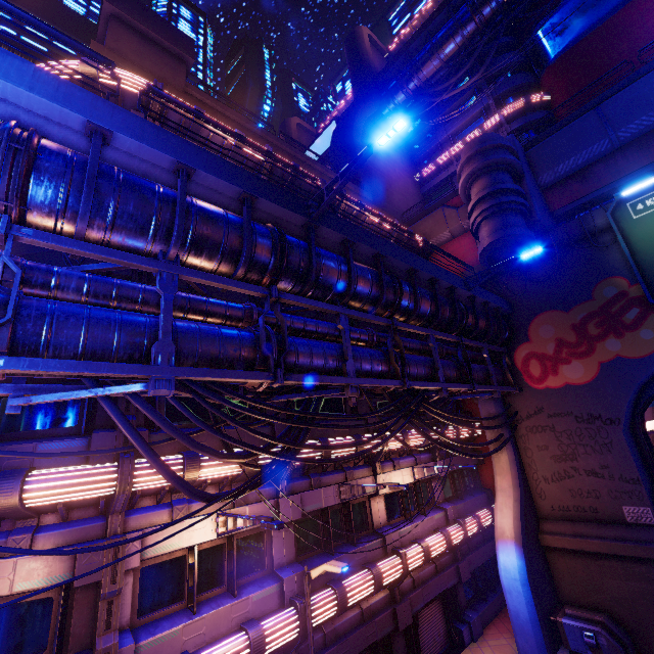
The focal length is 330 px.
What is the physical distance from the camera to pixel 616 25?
85.3 feet

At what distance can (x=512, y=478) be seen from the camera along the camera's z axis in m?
16.0

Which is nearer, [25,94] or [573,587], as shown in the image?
[25,94]

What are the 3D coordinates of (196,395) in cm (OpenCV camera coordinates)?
(-278, 147, 696)

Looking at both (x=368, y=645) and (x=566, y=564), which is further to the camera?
(x=566, y=564)

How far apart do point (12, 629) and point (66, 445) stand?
3.88m

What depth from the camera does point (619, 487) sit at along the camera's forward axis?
1454cm

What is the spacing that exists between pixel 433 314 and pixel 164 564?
39.6 feet

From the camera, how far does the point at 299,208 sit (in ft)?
29.3

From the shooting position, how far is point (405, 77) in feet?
113

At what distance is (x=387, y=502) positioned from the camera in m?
15.3

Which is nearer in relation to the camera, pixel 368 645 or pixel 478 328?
pixel 368 645

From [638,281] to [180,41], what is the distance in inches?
1011

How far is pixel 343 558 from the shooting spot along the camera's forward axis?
472 inches

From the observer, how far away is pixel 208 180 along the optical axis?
7375 mm

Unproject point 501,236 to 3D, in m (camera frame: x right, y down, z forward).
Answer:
(8.33, -4.32, 15.62)

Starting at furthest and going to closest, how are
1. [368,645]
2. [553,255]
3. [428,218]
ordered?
[428,218]
[553,255]
[368,645]

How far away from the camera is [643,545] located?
13.3 meters

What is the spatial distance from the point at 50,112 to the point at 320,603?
45.9 feet

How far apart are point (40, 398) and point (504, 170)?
21.7m

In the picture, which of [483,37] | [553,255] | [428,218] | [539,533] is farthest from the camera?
[483,37]

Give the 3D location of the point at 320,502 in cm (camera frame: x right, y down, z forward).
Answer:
(-25, 649, 1210)

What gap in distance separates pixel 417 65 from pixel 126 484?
42087 millimetres
